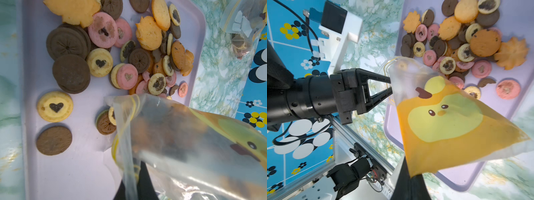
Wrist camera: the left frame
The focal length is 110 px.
(1) The surface at (40, 35) is less than 4 centimeters from camera, true? Answer in JSON.
Solution: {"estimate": false}
(2) Which object has the greater depth, the surface at (32, 68) or the surface at (88, 94)? Answer in JSON.
Solution: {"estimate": "surface at (88, 94)"}
(3) Would you say the tray seen at (75, 173) sits under 30 centimeters away from the camera? Answer in JSON.
Solution: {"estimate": true}
(4) depth of the surface at (108, 93)
Answer in centimetres. Answer in JSON.
Solution: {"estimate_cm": 15.3}
(5) Checking: how far is the surface at (70, 100) from my camera right now, in centimetres? Answer in JSON.
Solution: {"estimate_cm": 12.3}
(6) Which object, the surface at (216, 103) or the surface at (105, 124), has more distance to the camera? Answer in JSON.
Solution: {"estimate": "surface at (216, 103)"}
(7) So how far is the tray seen at (75, 173) from the surface at (32, 68), in centimetres? Answer in JSON.
Solution: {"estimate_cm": 13.2}
